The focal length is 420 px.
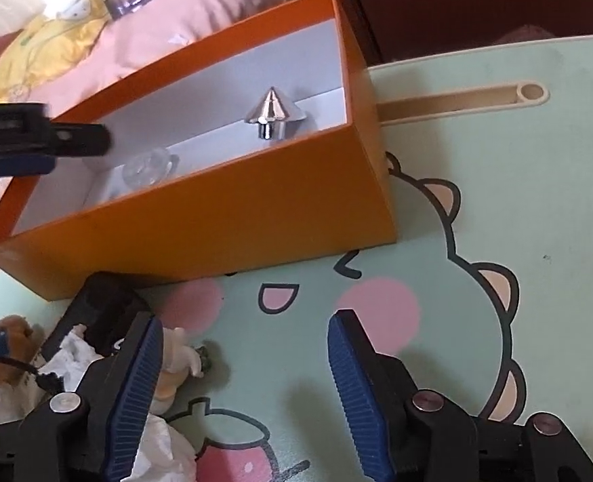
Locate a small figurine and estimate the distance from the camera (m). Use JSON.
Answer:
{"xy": [177, 356], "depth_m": 0.164}

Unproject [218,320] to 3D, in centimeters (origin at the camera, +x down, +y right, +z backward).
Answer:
(3.8, -3.6, -19.2)

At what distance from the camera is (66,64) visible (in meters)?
0.776

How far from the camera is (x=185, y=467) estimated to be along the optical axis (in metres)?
0.135

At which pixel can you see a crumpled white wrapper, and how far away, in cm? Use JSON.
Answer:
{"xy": [164, 465], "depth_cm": 12.9}

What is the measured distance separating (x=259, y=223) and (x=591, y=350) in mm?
138

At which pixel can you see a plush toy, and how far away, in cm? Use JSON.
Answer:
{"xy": [5, 346], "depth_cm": 20.2}

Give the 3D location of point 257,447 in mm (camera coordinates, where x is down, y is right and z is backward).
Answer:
(80, -13, -147)

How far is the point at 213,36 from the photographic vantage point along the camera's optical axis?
0.224m

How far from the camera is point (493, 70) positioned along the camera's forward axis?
0.211 meters

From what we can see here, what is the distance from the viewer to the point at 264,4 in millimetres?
658

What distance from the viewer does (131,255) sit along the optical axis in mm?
193

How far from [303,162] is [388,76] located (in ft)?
0.471

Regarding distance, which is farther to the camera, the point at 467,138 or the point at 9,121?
the point at 467,138

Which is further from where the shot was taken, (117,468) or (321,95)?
(321,95)

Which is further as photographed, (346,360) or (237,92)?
(237,92)

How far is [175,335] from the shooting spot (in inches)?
6.59

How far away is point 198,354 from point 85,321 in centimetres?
6.0

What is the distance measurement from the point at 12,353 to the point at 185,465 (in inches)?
5.72

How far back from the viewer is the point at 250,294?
0.637ft
